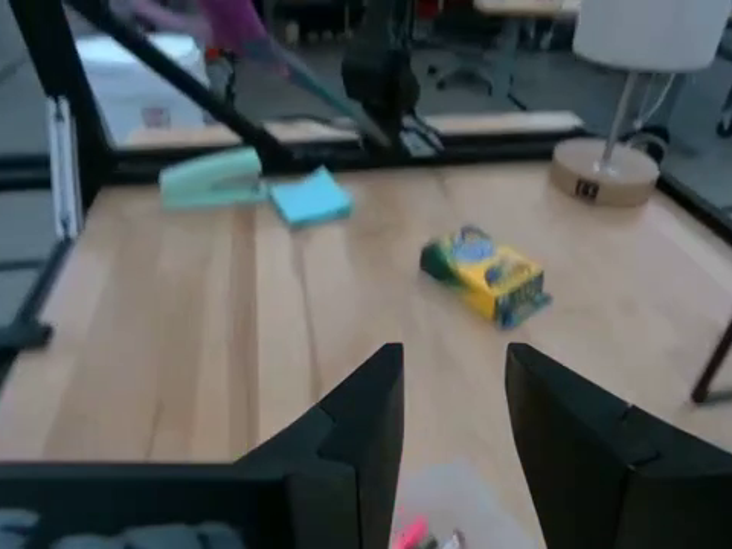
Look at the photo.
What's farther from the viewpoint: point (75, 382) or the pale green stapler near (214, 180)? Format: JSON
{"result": "pale green stapler near (214, 180)"}

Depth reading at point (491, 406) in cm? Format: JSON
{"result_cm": 36.7}

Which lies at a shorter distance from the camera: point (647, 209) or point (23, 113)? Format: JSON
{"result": "point (647, 209)"}

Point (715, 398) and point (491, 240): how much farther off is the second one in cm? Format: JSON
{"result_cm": 12.5}

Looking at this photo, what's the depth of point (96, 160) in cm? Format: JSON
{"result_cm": 59.8}

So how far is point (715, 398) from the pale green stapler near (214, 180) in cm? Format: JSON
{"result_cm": 54.1}

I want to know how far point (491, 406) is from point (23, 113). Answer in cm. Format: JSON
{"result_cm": 303.7}

